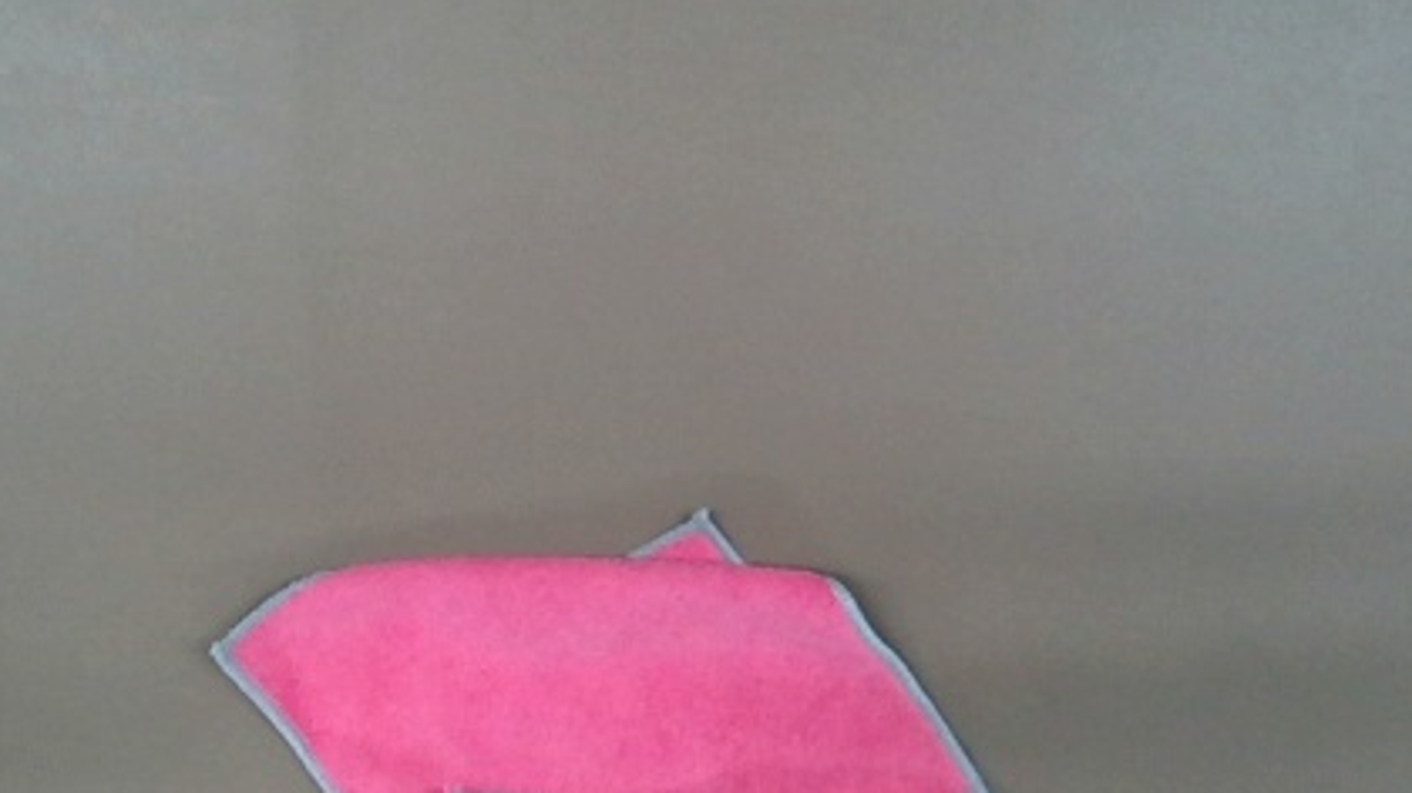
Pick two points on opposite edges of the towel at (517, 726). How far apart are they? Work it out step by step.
Real size ≈ 25.8 cm
Endpoints: (304, 764), (900, 659)
Apparent size = √((900 − 304)² + (764 − 659)²) = 605 px
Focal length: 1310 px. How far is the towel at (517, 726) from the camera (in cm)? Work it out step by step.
Depth = focal length × real size / apparent size = 1310 × 25.8 / 605 = 55.9 cm
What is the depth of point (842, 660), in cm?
54.7
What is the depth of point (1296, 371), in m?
0.526
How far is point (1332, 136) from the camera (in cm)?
50.8
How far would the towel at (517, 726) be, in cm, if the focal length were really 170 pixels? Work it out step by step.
Depth = focal length × real size / apparent size = 170 × 25.8 / 605 = 7.2 cm
